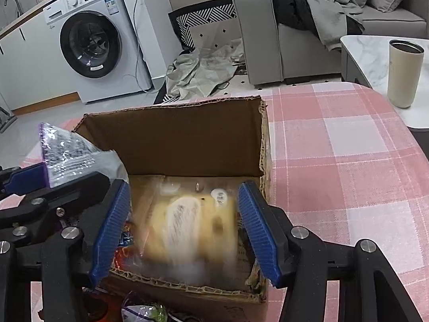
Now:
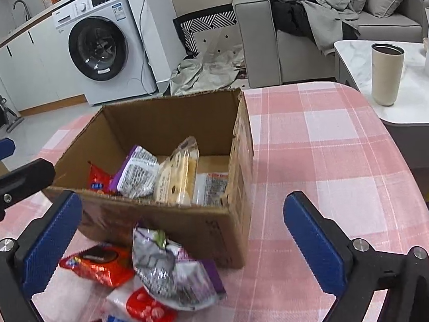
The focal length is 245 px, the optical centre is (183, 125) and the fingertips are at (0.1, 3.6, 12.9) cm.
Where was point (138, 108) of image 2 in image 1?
[132, 120]
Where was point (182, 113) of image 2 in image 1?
[187, 126]
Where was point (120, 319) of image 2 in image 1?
out of view
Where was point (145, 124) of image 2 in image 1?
[140, 139]
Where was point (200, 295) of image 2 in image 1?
out of view
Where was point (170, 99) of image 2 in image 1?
[172, 107]
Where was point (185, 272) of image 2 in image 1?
out of view
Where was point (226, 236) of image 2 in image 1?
[249, 312]
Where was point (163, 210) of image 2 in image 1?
[163, 287]
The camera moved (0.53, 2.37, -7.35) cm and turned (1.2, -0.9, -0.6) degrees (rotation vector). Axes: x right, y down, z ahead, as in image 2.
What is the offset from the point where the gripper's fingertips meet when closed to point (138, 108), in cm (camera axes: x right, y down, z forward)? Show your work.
Match in image 1: (132, 120)
Lens distortion: small
Without the rotation = (132, 120) rotated by (-1.2, 0.9, 0.6) degrees = (136, 125)
Shift in y = 125 - 108 = 17 px
Pixels from centre = 125 - 125 = 0 px
Depth = (focal length × move down - pixels from centre × move ahead) / shift = (245 × 2.37 - 0 × (-7.35)) / 17 = (580.65 - 0) / 17 = 580.65 / 17 = 34.2 cm
Right of the camera = (x - centre x) × depth / focal length = (138 - 183) × 34.2 / 245 = -6.3 cm
Down from the camera = (y - centre y) × depth / focal length = (108 - 125) × 34.2 / 245 = -2.4 cm
Offset = (right, down, depth) - fingertips = (-6.3, -2.4, 34.2) - (0.1, 3.6, 12.9) = (-6.4, -6.0, 21.3) cm
Between the fingers? no
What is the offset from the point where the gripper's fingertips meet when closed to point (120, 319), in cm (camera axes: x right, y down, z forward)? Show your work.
Match in image 1: out of view, so can't triangulate
Depth ≈ 17.6 cm
Right of the camera ≈ -6.1 cm
Down from the camera ≈ 18.8 cm
Offset = (right, down, depth) - fingertips = (-6.1, 18.8, 17.6) - (0.1, 3.6, 12.9) = (-6.2, 15.2, 4.7) cm
Between the fingers? no
